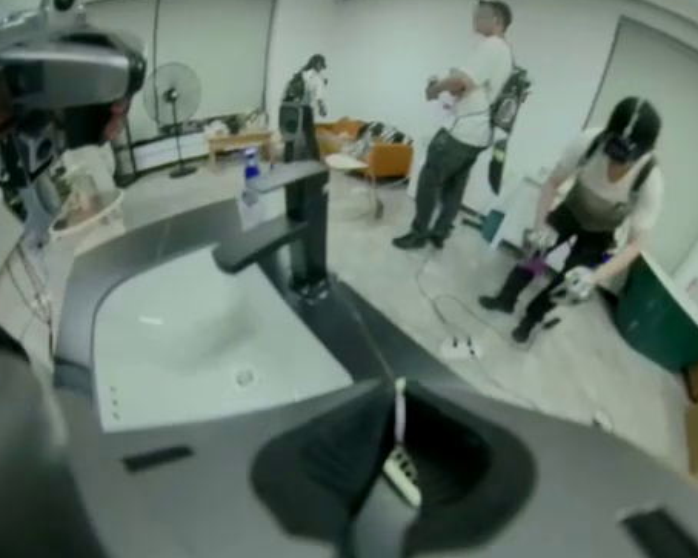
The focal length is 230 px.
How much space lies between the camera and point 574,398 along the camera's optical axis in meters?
0.84

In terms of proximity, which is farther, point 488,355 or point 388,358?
point 488,355

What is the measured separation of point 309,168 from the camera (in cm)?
27.1

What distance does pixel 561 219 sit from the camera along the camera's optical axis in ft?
2.85

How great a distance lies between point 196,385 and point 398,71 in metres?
3.75

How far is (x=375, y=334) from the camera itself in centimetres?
31.8

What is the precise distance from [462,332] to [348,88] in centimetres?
415.6

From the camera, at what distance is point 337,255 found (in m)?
1.78

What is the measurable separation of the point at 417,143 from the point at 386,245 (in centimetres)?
186.4

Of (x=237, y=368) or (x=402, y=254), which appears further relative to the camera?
(x=402, y=254)

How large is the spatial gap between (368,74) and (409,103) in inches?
39.19

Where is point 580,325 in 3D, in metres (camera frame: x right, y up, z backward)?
(1.742, -0.394, -1.210)

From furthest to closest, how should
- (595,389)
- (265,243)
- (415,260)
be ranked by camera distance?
(415,260) → (595,389) → (265,243)

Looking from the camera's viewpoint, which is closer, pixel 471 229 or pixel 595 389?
pixel 595 389

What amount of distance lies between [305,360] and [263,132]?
4450 millimetres

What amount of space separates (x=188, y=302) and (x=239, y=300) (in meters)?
0.10

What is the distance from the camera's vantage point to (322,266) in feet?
1.16

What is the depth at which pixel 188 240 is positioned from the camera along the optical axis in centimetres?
48.9

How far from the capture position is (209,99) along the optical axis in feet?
9.91

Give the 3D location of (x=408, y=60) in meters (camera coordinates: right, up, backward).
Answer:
(0.632, 2.879, -2.240)

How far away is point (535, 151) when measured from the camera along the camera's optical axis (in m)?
1.62

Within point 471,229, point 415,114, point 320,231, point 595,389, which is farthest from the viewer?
point 415,114

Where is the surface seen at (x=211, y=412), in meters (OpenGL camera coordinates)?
(-0.183, -0.170, -0.267)
